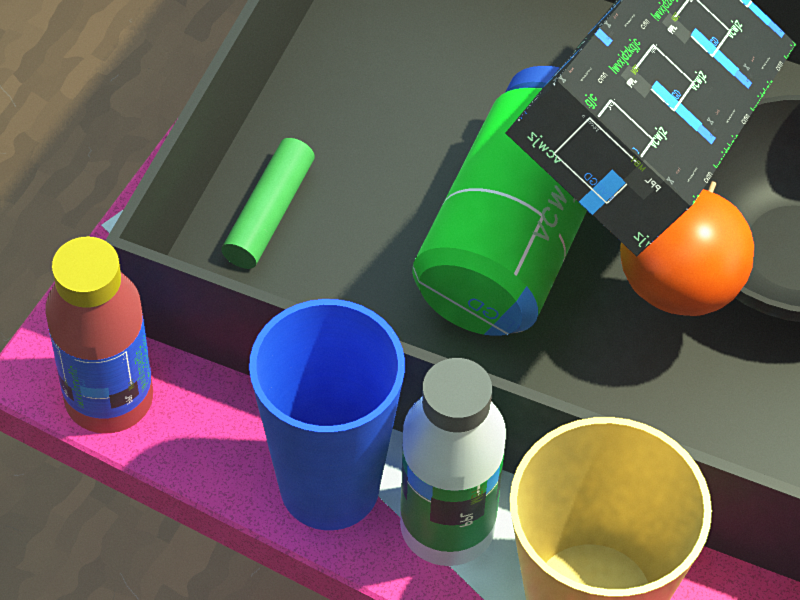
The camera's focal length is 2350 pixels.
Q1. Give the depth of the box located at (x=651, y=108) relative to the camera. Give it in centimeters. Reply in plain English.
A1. Relative to the camera, the box located at (x=651, y=108) sits at a depth of 105.7 centimeters.

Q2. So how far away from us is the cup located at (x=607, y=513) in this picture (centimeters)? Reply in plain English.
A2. The estimated depth of the cup located at (x=607, y=513) from the camera is 109.4 centimeters.

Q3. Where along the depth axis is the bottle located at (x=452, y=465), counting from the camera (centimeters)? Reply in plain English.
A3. In camera coordinates, the bottle located at (x=452, y=465) has a depth of 103.3 centimeters.

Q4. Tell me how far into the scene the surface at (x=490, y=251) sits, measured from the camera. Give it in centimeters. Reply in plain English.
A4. The camera sees the surface at (x=490, y=251) at a depth of 112.6 centimeters.

